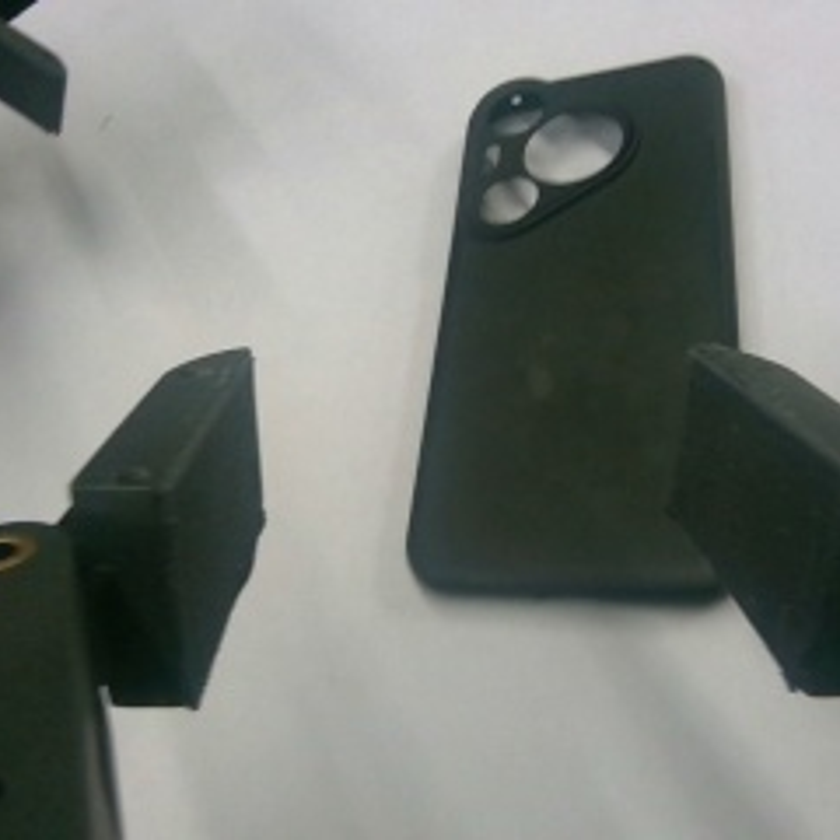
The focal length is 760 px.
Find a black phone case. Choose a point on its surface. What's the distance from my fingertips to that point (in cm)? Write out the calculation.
Where the fingertips would meet: at (475, 464), depth ≈ 11.2 cm
Black phone case: at (589, 281), depth ≈ 20.0 cm
Forward = object depth − fingertip depth = 20.0 − 11.2 = 8.8 cm
Right of the fingertips ≈ 3.7 cm
Down from the fingertips ≈ -4.3 cm
Distance = √(forward² + right² + down²) = √(8.8² + 3.7² + (-4.3)²) = 10.5 cm
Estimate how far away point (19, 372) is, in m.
0.284
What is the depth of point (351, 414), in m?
0.219
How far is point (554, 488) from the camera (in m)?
0.178
